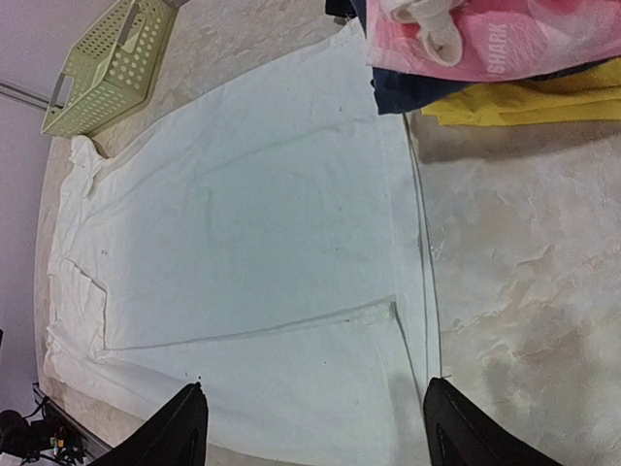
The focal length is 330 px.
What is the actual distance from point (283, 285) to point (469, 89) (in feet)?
0.660

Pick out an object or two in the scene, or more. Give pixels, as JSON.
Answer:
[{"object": "pale green lattice basket", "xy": [103, 69]}]

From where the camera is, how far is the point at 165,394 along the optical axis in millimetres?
314

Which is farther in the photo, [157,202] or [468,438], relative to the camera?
[157,202]

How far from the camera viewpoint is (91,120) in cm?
45.5

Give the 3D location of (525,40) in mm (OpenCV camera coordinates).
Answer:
(95, -85, 109)

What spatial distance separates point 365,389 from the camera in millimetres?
220

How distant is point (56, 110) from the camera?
1.609 ft

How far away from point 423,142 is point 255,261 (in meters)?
0.167

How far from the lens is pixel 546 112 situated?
175mm

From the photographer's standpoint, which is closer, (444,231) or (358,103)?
(444,231)

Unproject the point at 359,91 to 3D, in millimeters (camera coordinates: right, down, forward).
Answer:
(39, -117, 258)

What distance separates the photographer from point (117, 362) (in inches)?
14.19

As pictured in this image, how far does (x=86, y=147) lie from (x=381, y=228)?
0.502 meters

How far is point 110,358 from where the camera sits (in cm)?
36.9

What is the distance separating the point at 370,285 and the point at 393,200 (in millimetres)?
63

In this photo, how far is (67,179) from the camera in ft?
1.718

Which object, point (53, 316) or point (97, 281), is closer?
point (97, 281)
